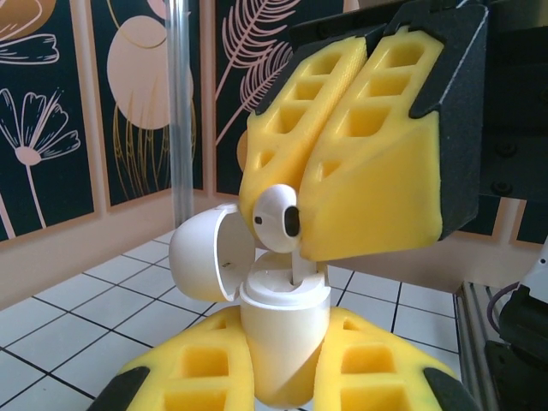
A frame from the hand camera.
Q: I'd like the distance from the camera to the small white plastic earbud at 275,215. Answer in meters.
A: Approx. 0.075 m
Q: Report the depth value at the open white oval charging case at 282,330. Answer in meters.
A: Approx. 0.070 m
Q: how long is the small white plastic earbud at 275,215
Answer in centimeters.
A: Approx. 1.6 cm
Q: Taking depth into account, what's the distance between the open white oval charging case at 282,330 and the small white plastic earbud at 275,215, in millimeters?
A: Approx. 24 mm
